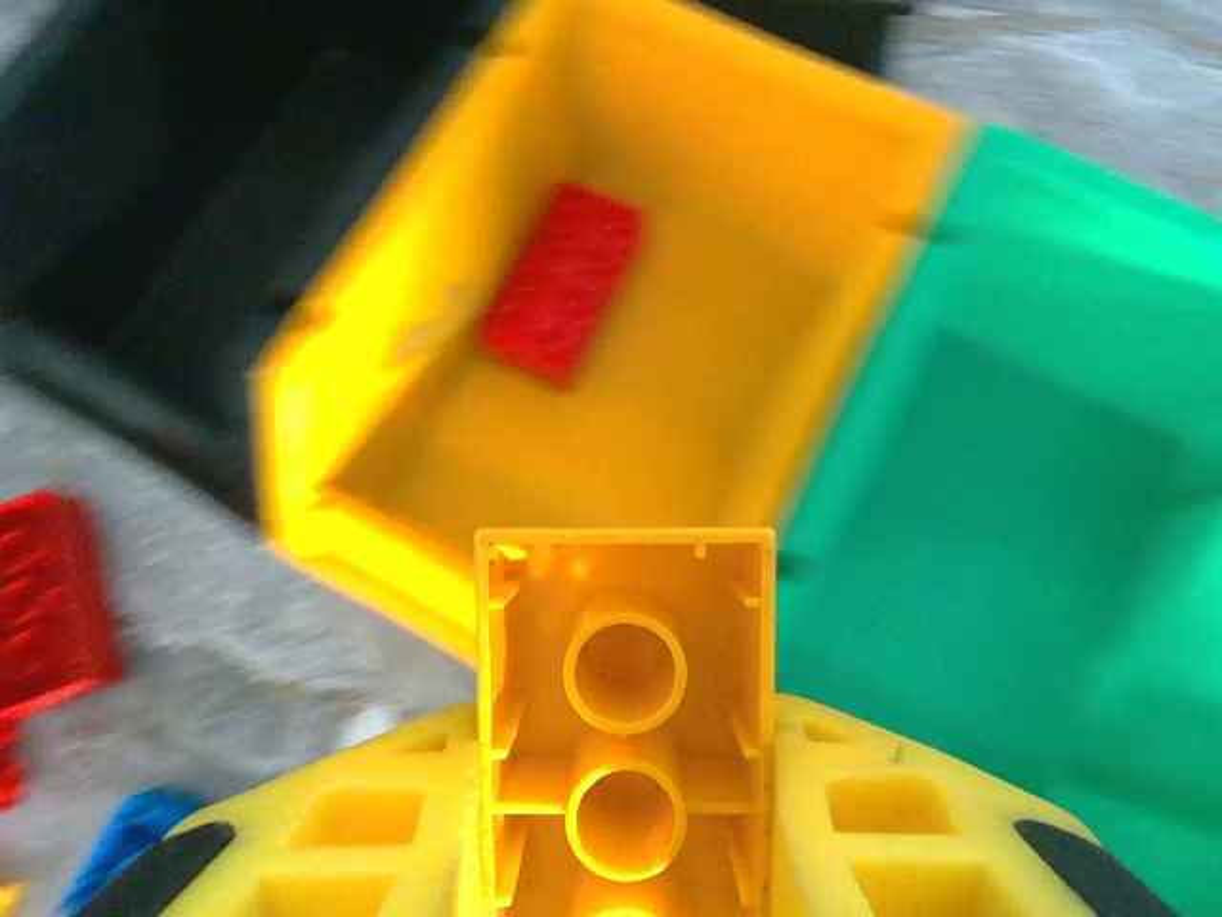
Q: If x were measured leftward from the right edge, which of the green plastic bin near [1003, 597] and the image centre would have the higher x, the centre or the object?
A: the centre
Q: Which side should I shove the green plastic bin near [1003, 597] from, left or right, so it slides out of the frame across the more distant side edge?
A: right
